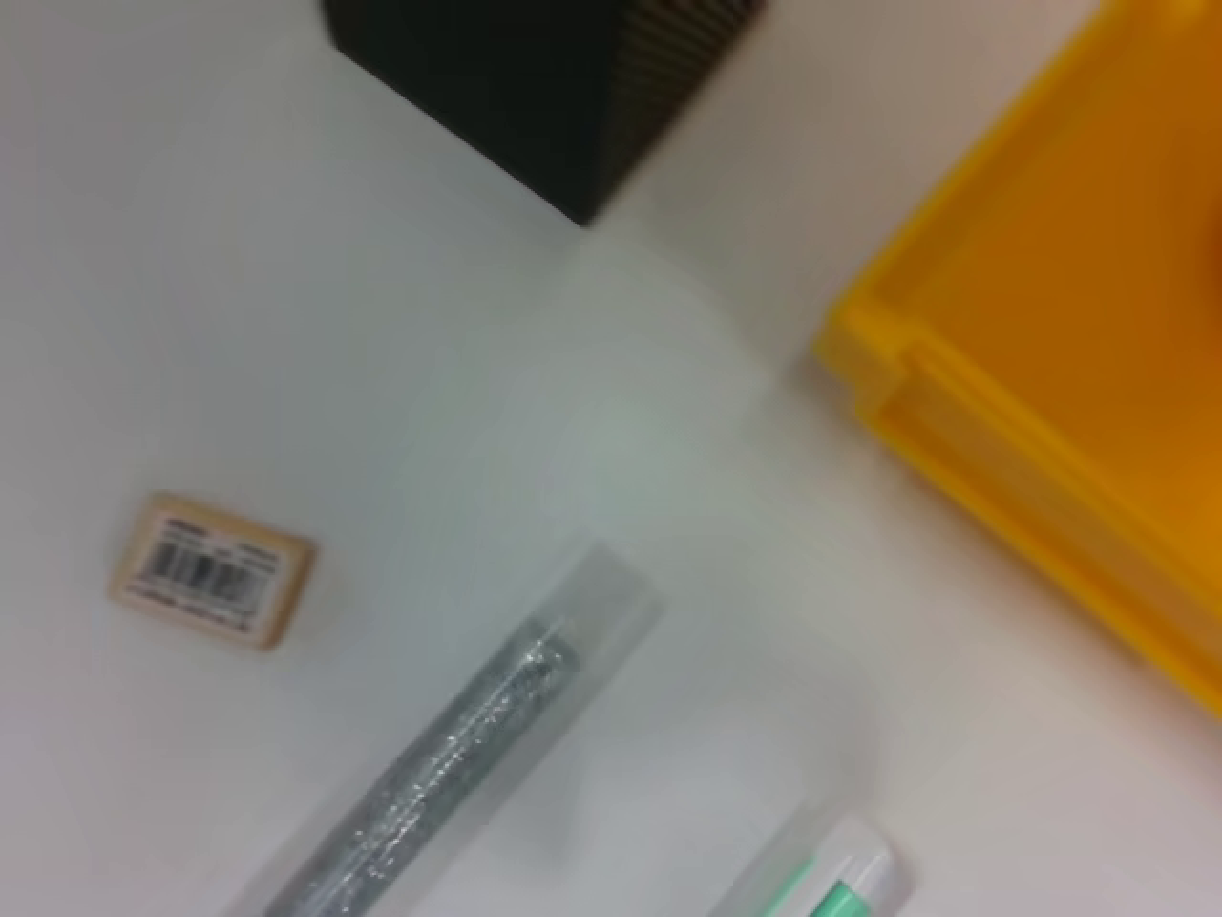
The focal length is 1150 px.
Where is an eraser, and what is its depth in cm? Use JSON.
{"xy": [214, 572], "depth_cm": 23.2}
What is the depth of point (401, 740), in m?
0.231
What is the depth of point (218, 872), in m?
0.223
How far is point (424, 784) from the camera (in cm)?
23.0
